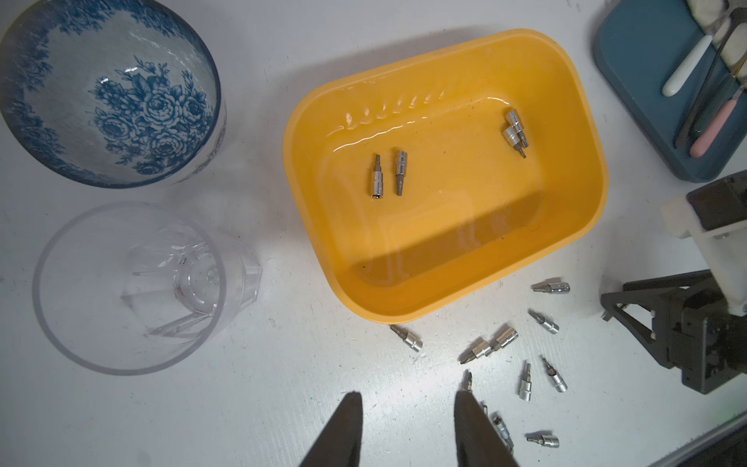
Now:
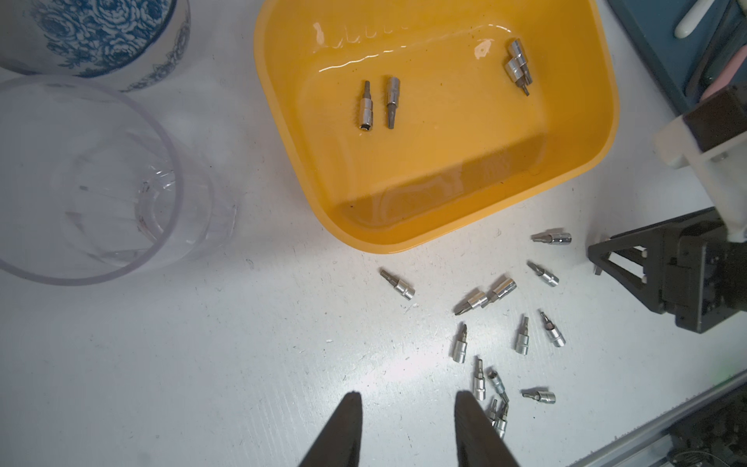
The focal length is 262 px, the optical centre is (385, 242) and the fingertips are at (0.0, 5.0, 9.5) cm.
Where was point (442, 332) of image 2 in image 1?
[448, 380]
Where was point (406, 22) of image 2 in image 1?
[412, 104]
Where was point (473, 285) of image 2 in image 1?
[477, 334]
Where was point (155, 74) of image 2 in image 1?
[197, 170]
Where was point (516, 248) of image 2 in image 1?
[517, 297]
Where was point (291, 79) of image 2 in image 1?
[311, 161]
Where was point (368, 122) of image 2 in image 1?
[379, 193]
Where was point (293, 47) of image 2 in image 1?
[313, 137]
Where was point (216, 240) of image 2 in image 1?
[243, 303]
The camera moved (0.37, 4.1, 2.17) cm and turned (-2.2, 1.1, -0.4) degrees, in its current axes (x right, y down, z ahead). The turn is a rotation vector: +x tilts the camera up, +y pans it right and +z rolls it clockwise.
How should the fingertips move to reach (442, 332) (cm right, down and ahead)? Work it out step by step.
Match in image 1: (448, 380)
Lens distortion: small, but non-square pixels can throw off triangulation
Depth ≈ 24.8 cm
Right of the camera ≈ 5.3 cm
Down from the camera ≈ 7.9 cm
From the fingertips = (right, down, depth) − fingertips = (5.3, 7.9, 24.8) − (0.0, 5.0, 9.5) = (5.3, 2.9, 15.3) cm
Is that point where the fingertips would close? no
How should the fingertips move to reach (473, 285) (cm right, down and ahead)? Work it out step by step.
Match in image 1: (477, 334)
Lens distortion: small, but non-square pixels can throw off triangulation
Depth ≈ 25.5 cm
Right of the camera ≈ 8.5 cm
Down from the camera ≈ 3.9 cm
From the fingertips = (right, down, depth) − fingertips = (8.5, 3.9, 25.5) − (0.0, 5.0, 9.5) = (8.5, -1.1, 16.0) cm
Is that point where the fingertips would close? no
